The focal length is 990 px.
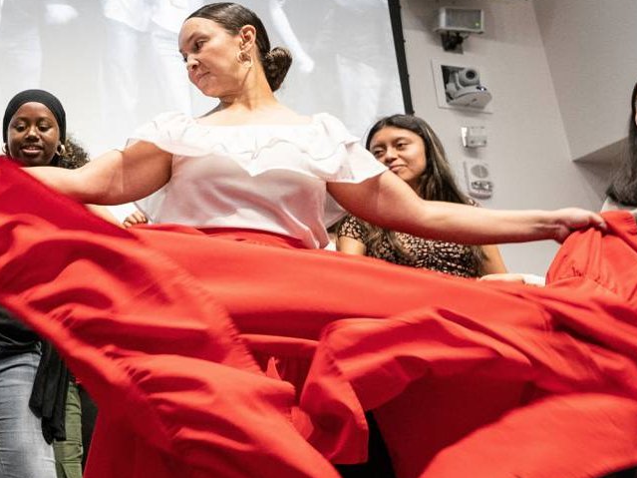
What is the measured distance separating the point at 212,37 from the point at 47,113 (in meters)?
0.65

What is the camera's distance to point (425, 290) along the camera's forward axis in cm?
156

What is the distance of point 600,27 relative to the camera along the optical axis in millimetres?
5680

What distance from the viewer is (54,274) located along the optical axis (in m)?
1.38

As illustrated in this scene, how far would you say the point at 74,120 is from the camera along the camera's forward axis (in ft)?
14.6

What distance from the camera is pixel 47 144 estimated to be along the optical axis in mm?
2289

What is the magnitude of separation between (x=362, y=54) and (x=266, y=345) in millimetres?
3885

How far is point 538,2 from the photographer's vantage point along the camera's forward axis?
607 centimetres

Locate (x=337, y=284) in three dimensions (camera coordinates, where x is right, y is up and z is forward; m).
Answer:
(0.03, -0.07, 1.53)

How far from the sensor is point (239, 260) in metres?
1.50

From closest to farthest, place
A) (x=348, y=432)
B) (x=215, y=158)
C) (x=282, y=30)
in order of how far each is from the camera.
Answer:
(x=348, y=432) < (x=215, y=158) < (x=282, y=30)

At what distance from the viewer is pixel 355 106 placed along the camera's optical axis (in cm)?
507

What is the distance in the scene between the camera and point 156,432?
4.28 feet

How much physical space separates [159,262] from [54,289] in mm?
159

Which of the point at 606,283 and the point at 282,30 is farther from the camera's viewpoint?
the point at 282,30

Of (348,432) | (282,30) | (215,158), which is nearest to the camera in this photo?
(348,432)

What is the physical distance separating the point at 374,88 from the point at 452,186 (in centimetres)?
250

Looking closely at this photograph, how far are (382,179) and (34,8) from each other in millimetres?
3281

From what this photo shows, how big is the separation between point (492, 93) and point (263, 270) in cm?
438

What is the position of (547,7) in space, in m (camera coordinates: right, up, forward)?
(1.24, 1.27, 6.02)

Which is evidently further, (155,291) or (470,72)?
(470,72)

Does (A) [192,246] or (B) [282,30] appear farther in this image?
(B) [282,30]

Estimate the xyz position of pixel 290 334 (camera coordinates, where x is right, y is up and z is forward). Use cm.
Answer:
(-4, -15, 150)
